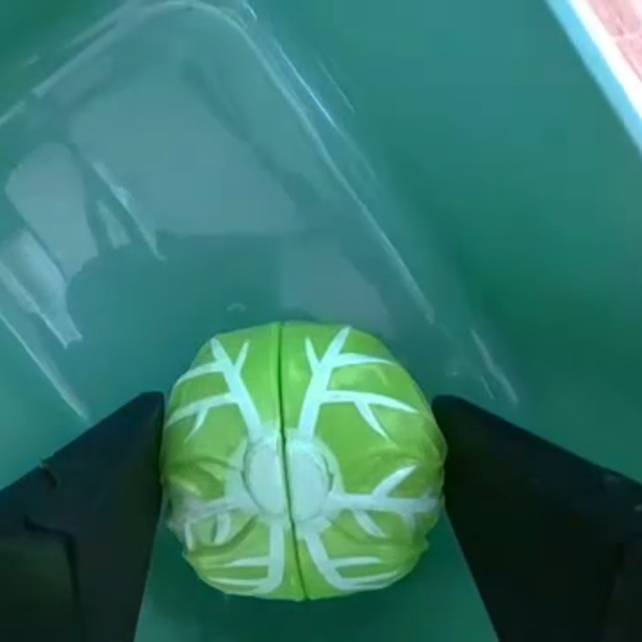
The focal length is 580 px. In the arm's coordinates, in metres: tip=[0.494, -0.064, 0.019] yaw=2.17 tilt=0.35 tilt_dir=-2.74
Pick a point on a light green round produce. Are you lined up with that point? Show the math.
Light green round produce: pixel (302, 439)
Where the gripper would land: (310, 427)
Gap right in the picture ≈ -0.005 m
Gap up in the picture ≈ 0.002 m
Picture right, in the arm's axes = (cos(yaw), sin(yaw)) = (cos(2.17), sin(2.17)) = (-0.564, 0.826)
Picture up, in the arm's axes = (-sin(yaw), cos(yaw)) = (-0.826, -0.564)
Move = gap right × picture right + gap up × picture up = -0.005 × (-0.564, 0.826) + 0.002 × (-0.826, -0.564) = (0.001, -0.005) m
Target = tip + move = (0.494, -0.064) + (0.001, -0.005) = (0.495, -0.069) m
Distance to move = √(0.001² + (-0.005)²) = 0.005 m
Lined up (within 0.02 m)? 0.005 < 0.02, so yes
